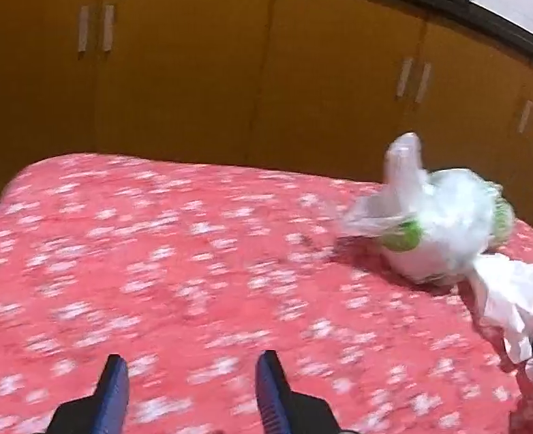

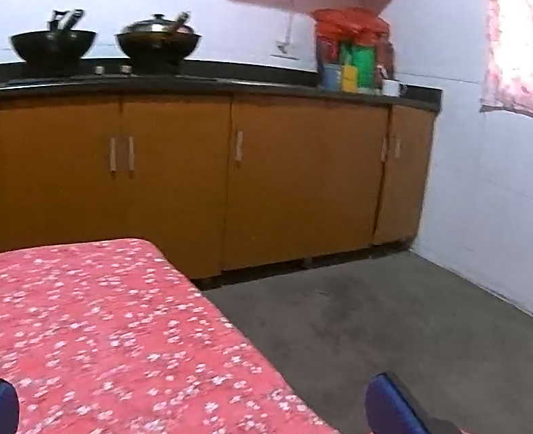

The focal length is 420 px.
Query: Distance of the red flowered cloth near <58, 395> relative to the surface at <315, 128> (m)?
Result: 1.436 meters
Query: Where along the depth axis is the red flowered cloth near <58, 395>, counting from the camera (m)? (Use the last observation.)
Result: 0.308 meters
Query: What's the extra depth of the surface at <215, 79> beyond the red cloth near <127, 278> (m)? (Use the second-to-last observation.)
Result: 0.704 meters
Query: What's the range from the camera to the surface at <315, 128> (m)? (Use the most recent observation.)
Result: 1.603 meters
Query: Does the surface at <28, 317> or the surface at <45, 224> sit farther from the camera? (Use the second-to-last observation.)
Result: the surface at <45, 224>
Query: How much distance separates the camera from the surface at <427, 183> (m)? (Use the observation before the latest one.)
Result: 0.269 meters
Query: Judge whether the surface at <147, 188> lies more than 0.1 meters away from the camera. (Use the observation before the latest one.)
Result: yes
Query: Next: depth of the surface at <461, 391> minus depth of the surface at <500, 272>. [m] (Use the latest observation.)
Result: -0.636 meters
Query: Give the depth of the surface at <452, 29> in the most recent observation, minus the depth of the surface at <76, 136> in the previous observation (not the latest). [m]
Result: 0.877 meters
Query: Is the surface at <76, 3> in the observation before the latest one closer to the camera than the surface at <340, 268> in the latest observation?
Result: yes
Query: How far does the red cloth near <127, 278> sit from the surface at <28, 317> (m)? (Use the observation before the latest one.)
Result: 0.060 meters
